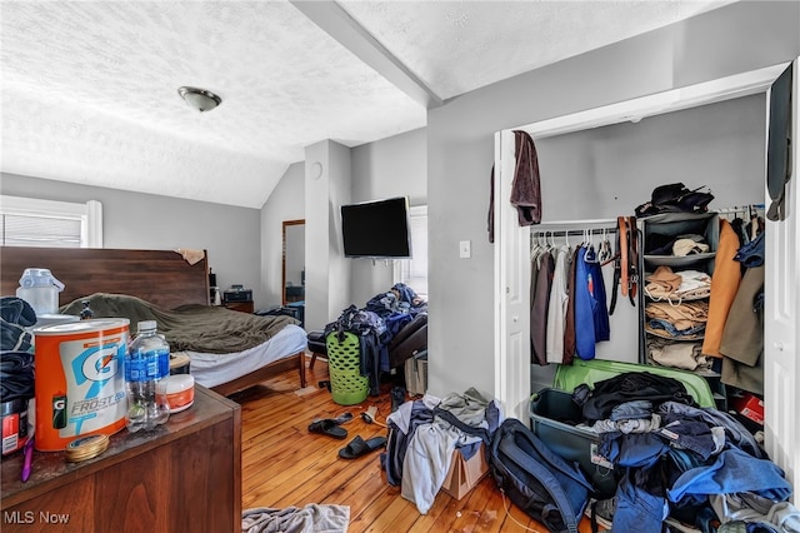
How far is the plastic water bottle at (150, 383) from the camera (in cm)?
79.7
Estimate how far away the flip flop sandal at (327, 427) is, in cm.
236.3
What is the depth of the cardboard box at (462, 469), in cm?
173.1
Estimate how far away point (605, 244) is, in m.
2.326
